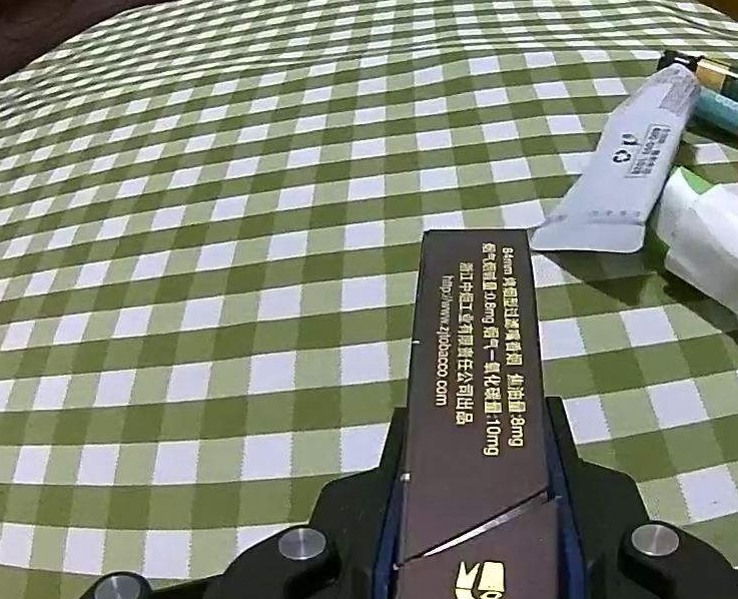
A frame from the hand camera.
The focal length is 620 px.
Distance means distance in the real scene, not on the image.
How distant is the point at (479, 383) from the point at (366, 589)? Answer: ~0.040 meters
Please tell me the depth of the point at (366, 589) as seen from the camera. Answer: ~0.073 meters
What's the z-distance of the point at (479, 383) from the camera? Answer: ~0.099 meters
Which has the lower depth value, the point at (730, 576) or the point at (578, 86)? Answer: The point at (730, 576)
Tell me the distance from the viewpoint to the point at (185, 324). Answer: ~0.198 meters
